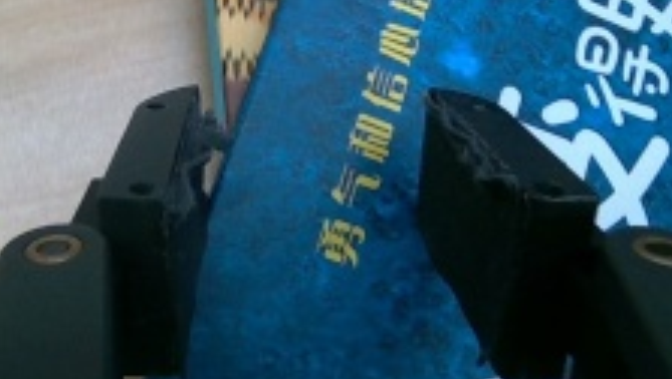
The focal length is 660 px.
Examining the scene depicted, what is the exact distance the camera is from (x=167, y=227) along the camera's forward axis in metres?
0.075

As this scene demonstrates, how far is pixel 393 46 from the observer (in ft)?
0.404

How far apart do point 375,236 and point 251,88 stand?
3.3 centimetres

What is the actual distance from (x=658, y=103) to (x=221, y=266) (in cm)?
9.8

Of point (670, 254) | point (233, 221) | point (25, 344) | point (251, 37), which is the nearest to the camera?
point (25, 344)

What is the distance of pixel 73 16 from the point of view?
13.2 centimetres

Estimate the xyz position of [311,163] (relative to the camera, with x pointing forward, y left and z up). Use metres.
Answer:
(0.112, 0.004, 0.004)

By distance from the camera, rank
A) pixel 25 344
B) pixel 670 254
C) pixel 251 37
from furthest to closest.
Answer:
pixel 251 37, pixel 670 254, pixel 25 344

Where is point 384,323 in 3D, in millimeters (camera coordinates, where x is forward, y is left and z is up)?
(108, -7, -21)

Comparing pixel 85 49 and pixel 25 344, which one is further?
pixel 85 49

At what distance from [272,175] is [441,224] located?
28mm

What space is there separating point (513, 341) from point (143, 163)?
5.0 cm

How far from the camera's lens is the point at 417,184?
11.7 cm

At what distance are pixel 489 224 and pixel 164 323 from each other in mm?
42

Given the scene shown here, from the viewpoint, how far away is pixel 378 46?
12.2 cm

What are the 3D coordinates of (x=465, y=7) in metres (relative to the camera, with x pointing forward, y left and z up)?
(0.131, -0.025, 0.036)

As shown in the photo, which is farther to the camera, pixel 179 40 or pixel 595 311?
pixel 179 40

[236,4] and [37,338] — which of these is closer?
[37,338]

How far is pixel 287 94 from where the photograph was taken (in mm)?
115

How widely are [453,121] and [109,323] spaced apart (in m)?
0.057

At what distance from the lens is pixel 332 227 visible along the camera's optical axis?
4.34 inches

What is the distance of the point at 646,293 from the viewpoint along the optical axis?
0.224 ft

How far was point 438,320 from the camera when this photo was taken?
0.111 metres
